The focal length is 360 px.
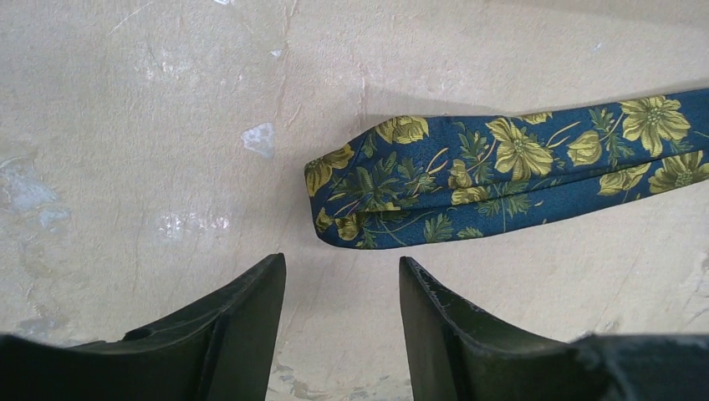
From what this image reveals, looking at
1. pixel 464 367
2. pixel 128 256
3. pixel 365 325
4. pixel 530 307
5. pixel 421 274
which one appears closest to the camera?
pixel 464 367

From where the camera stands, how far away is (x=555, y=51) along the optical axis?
194mm

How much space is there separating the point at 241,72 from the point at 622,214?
0.249m

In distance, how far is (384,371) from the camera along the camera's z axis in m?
0.240

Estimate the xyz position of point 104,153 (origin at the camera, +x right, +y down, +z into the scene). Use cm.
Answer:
(-12.1, -2.3, 17.0)

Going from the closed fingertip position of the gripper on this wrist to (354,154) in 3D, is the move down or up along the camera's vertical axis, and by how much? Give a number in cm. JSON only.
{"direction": "up", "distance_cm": 4.9}

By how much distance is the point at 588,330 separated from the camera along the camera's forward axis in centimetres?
26.4

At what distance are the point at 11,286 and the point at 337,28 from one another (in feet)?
0.683

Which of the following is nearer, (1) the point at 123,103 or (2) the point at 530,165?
(1) the point at 123,103

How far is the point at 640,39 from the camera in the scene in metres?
0.201

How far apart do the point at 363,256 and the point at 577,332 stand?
17.8 cm

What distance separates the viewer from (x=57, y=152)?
166 mm

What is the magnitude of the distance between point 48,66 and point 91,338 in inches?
5.56

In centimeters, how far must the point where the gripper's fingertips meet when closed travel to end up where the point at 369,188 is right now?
4.8

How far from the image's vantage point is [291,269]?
0.205 metres

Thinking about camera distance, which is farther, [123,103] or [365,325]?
[365,325]

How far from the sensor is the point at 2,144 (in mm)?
161

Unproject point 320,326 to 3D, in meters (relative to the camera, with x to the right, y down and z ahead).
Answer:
(-0.024, 0.076, 0.221)

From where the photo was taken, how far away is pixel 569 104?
0.674 ft

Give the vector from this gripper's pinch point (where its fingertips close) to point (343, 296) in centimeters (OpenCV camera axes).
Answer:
(-0.2, 3.3, 6.9)

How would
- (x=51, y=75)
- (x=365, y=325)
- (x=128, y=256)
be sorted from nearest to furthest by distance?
(x=51, y=75) → (x=128, y=256) → (x=365, y=325)

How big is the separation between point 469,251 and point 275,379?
14.6 cm

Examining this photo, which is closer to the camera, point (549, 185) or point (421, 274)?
point (421, 274)

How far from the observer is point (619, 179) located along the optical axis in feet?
0.709

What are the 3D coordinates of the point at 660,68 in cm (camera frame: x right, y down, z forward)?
(17.6, -7.8, 20.9)

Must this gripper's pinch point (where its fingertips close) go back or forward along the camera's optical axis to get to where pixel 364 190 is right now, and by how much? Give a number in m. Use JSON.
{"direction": "forward", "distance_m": 0.034}

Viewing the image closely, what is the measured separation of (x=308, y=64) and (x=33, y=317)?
0.194m
